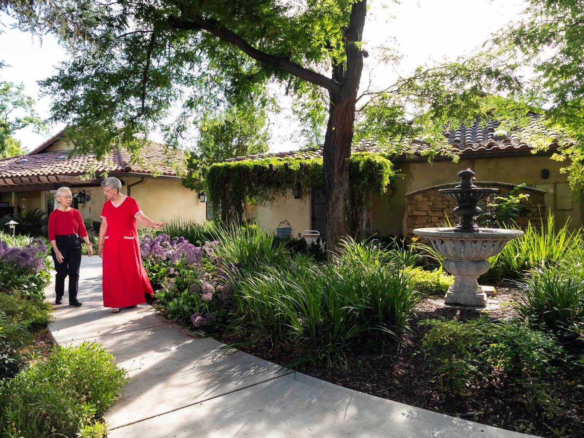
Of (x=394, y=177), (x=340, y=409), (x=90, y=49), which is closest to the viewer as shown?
(x=340, y=409)

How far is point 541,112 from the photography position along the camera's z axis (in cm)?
750

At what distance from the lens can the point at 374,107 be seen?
28.6 feet

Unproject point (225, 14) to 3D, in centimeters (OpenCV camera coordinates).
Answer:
(-100, -308, 671)

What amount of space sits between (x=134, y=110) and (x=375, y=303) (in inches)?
252

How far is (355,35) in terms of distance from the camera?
8038 mm

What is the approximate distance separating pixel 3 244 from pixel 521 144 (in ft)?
35.7

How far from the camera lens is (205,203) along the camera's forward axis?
22.5 m

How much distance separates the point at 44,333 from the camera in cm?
488

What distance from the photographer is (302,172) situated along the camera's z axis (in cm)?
1174

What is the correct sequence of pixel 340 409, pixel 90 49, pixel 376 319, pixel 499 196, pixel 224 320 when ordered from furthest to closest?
pixel 499 196
pixel 90 49
pixel 224 320
pixel 376 319
pixel 340 409

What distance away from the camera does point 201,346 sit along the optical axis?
14.5 ft

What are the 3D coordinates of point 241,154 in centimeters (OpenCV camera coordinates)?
(-234, -302, 2081)

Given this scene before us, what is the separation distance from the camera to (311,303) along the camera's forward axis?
3.95 metres

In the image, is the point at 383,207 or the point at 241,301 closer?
the point at 241,301

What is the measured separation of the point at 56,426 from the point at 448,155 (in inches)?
388

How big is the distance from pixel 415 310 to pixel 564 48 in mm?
4633

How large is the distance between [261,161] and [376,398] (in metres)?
9.69

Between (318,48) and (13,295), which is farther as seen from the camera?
(318,48)

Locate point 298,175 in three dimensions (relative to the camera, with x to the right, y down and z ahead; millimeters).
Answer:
(175, -1158, 11894)

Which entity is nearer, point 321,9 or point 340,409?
point 340,409

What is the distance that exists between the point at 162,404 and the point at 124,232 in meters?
3.25

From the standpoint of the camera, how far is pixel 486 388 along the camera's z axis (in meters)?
3.28
